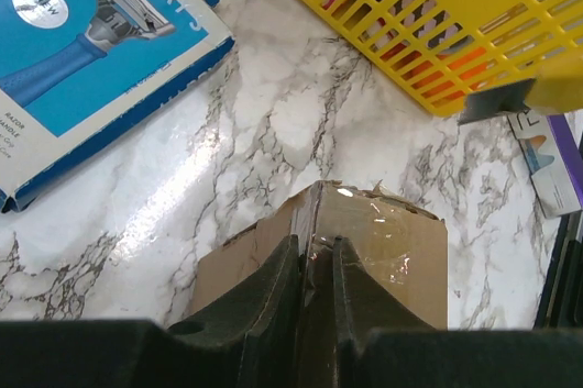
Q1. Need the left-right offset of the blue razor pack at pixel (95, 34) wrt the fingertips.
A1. It's 152 mm left.

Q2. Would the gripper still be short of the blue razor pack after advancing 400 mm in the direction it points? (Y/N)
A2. N

